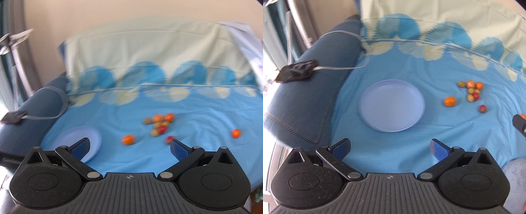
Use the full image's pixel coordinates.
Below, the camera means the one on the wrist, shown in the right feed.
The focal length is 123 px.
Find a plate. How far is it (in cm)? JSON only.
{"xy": [391, 105], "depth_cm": 40.3}
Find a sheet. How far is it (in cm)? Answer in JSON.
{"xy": [411, 148], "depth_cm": 31.2}
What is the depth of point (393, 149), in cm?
31.4
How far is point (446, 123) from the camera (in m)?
0.35
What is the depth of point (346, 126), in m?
0.37
